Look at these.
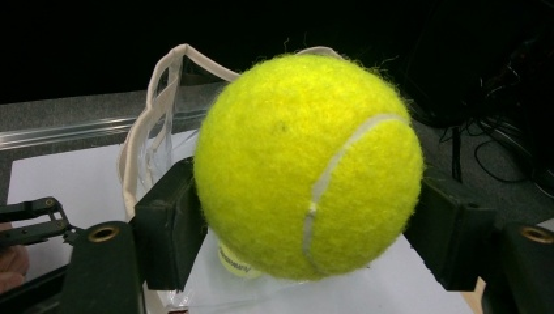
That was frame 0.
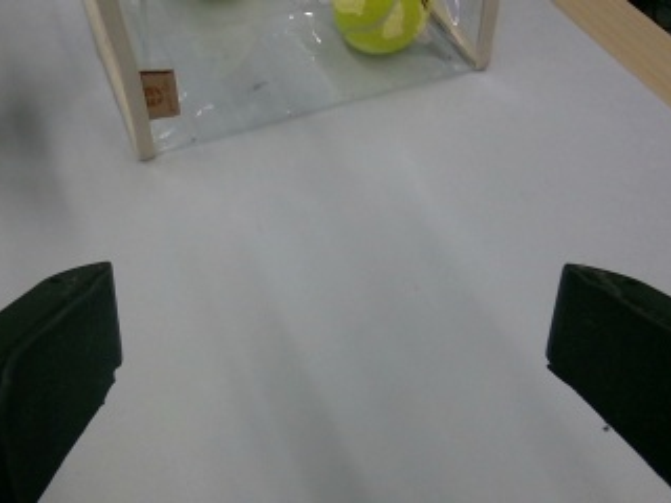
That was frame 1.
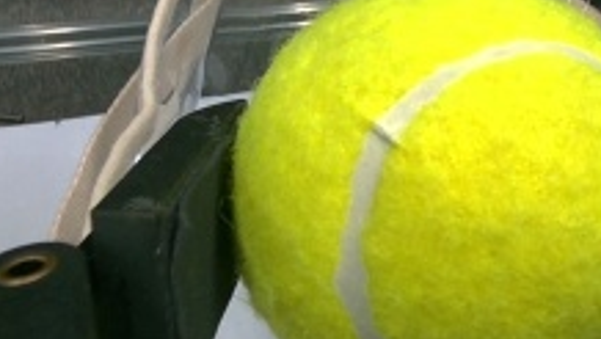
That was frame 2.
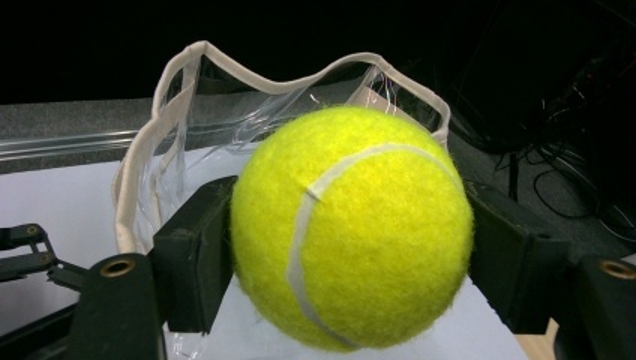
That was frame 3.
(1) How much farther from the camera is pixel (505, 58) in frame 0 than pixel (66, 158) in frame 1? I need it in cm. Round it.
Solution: 116 cm
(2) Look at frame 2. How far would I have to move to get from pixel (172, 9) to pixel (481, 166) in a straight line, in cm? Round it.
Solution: 15 cm
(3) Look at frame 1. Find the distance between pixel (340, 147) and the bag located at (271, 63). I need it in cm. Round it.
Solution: 9 cm
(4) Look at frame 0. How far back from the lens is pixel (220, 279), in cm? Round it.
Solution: 33 cm
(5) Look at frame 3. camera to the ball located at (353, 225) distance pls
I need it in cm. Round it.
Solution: 5 cm
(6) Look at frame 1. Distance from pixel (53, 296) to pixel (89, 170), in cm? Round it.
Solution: 22 cm
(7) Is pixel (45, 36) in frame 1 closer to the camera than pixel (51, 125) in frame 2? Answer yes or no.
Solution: yes
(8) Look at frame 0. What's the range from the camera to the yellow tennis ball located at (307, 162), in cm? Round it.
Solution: 5 cm
